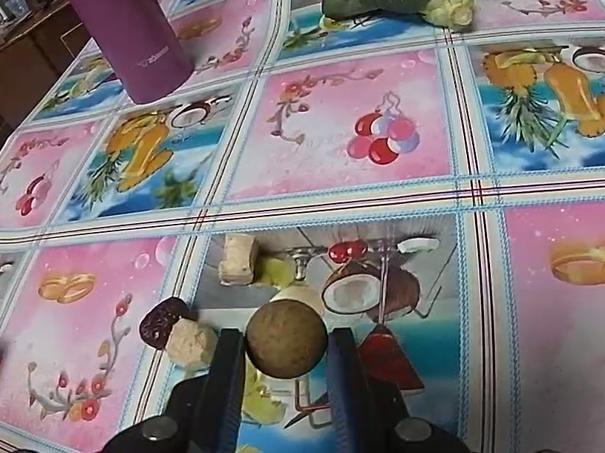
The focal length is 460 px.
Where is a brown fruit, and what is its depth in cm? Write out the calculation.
Location: (285, 331)
Edges: (286, 299), (286, 378)
Size in the image = 378 - 299 = 79 px
Actual size: about 2.1 cm
Depth = focal length * actual size / size in the image = 460 * 2.1 / 79 = 12.2 cm
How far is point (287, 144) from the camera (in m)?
0.271
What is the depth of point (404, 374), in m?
0.160
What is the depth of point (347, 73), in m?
0.300
